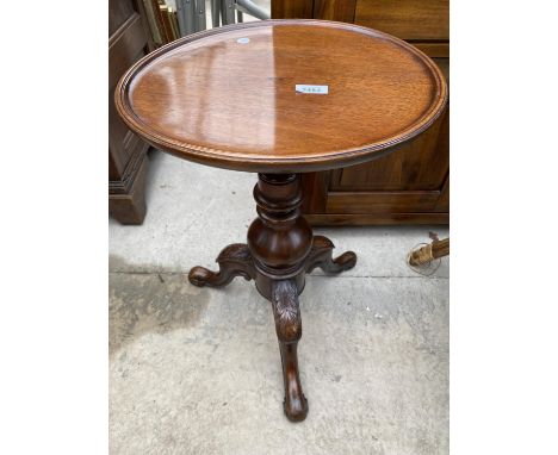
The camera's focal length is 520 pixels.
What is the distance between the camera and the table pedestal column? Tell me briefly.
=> It's roughly 108.7 cm from the lens.
